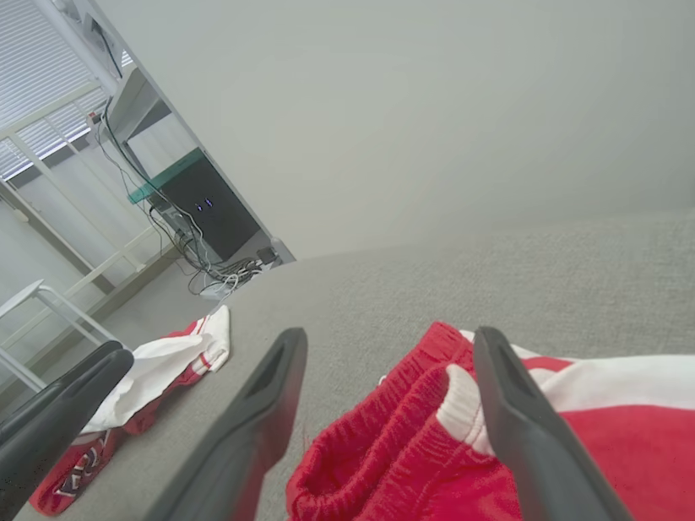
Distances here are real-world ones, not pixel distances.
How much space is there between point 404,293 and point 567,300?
0.127 m

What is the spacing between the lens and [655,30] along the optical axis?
16.52 inches

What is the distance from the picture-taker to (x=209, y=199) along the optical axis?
2.288 metres

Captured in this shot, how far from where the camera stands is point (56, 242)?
2814mm

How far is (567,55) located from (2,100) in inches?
128.30

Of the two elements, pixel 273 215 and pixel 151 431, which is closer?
pixel 151 431

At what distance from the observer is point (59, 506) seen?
1.091ft

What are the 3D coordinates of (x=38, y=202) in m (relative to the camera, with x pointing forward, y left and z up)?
(2.764, 1.922, 0.355)

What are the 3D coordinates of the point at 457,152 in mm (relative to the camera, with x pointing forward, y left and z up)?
(659, -172, 168)

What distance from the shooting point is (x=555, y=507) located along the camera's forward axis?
0.055 metres

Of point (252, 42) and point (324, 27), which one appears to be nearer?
point (324, 27)

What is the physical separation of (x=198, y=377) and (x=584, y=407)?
33.5 cm

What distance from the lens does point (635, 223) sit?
25.0cm

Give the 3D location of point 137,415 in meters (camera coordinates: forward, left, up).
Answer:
(0.352, 0.177, -0.131)

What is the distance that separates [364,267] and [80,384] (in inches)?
9.96

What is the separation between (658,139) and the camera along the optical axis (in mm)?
476

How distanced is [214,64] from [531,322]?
0.841 metres

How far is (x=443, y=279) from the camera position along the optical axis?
308mm

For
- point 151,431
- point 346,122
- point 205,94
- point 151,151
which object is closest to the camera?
point 151,431

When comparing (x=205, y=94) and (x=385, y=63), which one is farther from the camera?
(x=205, y=94)

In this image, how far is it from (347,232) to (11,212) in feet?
8.814

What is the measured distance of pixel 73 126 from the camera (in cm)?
288.2

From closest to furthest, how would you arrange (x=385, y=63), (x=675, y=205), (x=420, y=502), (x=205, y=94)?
(x=420, y=502), (x=675, y=205), (x=385, y=63), (x=205, y=94)
